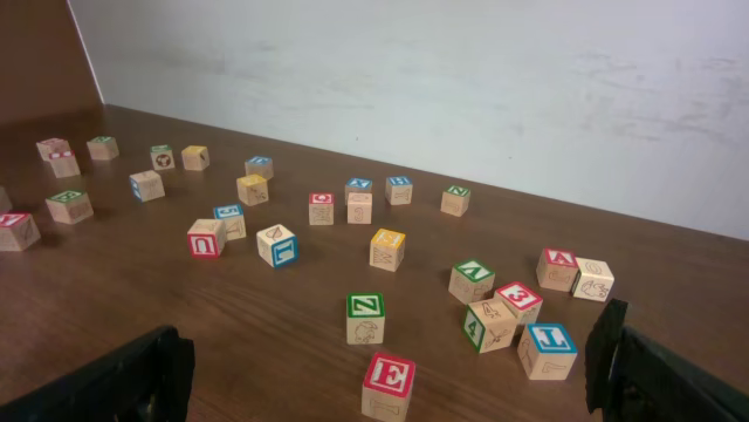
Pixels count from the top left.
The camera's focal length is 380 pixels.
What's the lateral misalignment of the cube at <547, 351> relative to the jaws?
For the cube at <547, 351>: 131 mm to the right.

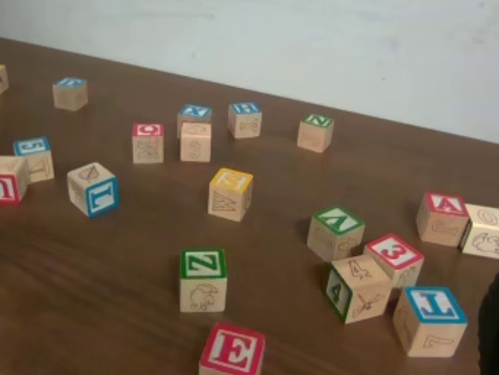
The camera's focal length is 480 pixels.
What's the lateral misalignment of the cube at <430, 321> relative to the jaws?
For the cube at <430, 321>: 131 mm to the right.

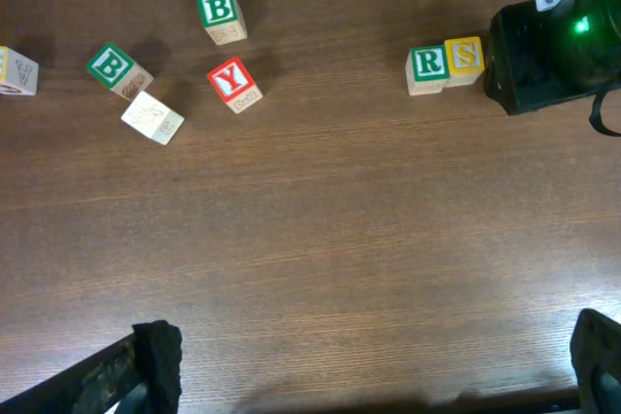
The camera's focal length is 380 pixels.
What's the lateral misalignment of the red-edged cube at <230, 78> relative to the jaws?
For the red-edged cube at <230, 78>: 112 mm to the left.

